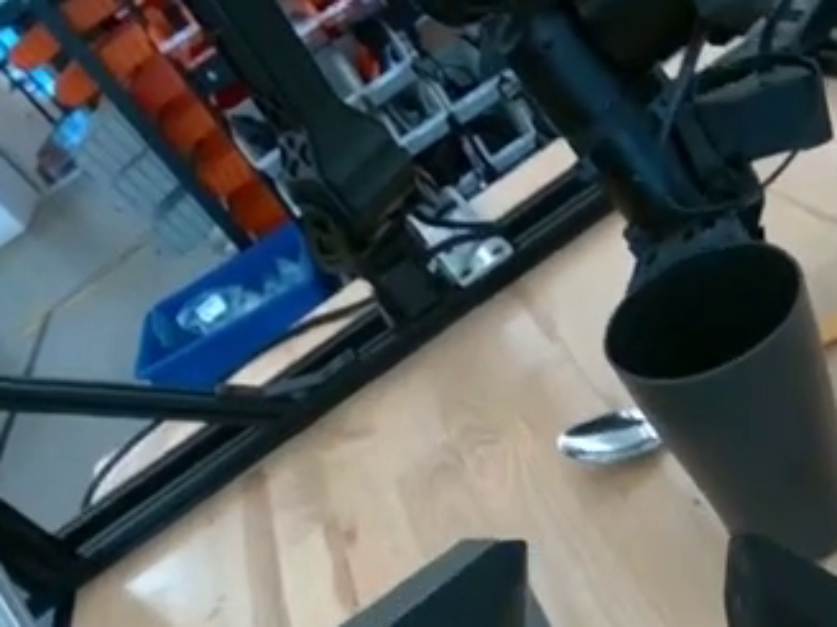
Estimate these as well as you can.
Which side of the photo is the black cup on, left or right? Right
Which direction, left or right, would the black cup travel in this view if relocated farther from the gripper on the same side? Right
